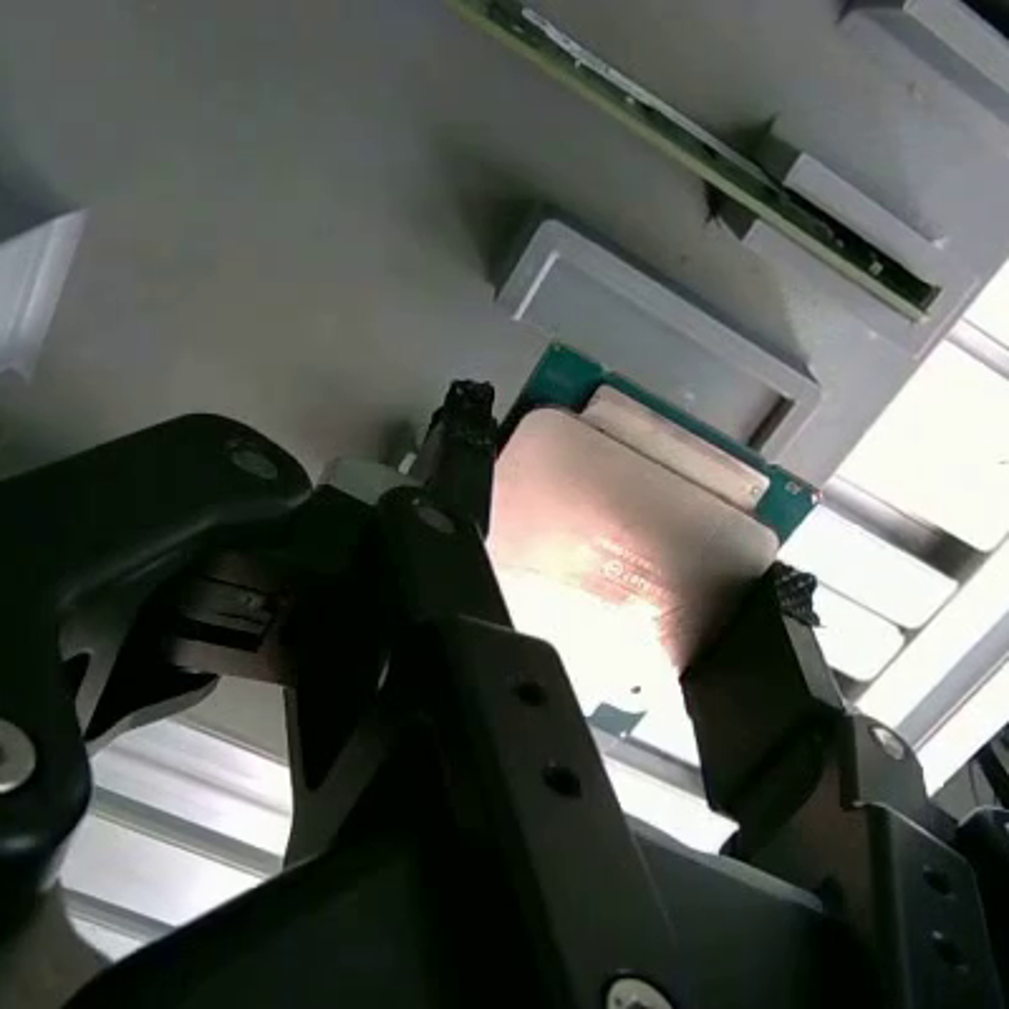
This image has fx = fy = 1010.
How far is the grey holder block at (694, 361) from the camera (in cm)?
17.5
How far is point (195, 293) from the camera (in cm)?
17.7
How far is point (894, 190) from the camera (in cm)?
16.7
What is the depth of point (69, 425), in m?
0.190
